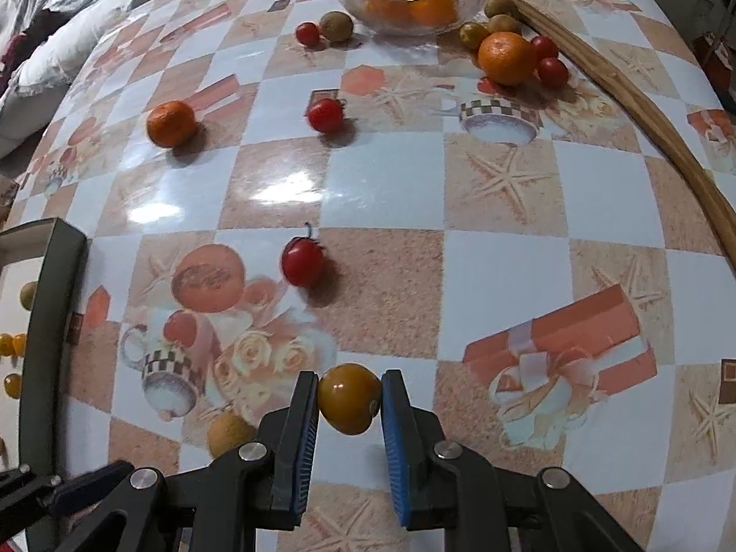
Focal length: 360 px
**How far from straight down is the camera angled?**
20 deg.

